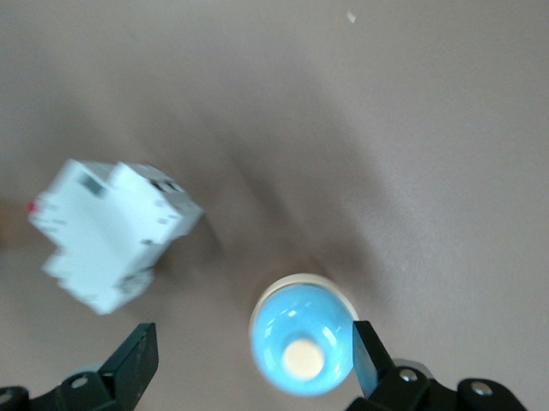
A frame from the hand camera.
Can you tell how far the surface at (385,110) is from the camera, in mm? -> It's about 189 mm away.
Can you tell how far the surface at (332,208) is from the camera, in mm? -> It's about 196 mm away.
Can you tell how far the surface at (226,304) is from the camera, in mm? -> It's about 209 mm away.
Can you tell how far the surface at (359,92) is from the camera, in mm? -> It's about 190 mm away.
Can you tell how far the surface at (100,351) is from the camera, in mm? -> It's about 222 mm away.
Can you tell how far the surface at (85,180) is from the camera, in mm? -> It's about 178 mm away.
